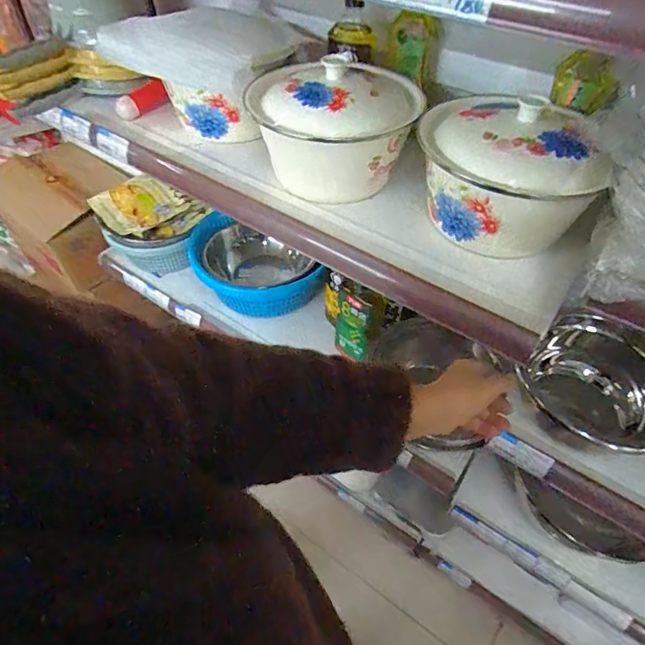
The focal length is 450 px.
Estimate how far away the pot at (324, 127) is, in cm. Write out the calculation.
Edges: (244, 103), (427, 104)
Physical size ≈ 24.2 cm
Apparent size = √((427 - 244)² + (104 - 103)²) = 183 px
Depth = focal length × physical size / apparent size = 450 × 24.2 / 183 = 59.5 cm
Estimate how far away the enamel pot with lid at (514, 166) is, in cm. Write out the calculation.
Edges: (425, 176), (611, 176)
Physical size ≈ 21.7 cm
Apparent size = 611 - 425 = 186 px
Depth = focal length × physical size / apparent size = 450 × 21.7 / 186 = 52.5 cm
